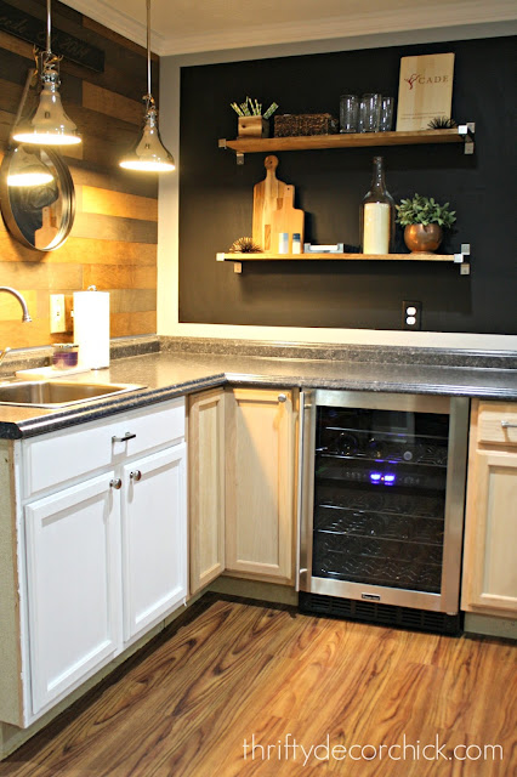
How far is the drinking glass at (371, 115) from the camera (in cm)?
315.8
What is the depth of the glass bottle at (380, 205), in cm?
321.7
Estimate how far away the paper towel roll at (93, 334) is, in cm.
296.2
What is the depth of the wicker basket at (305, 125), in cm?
326.4
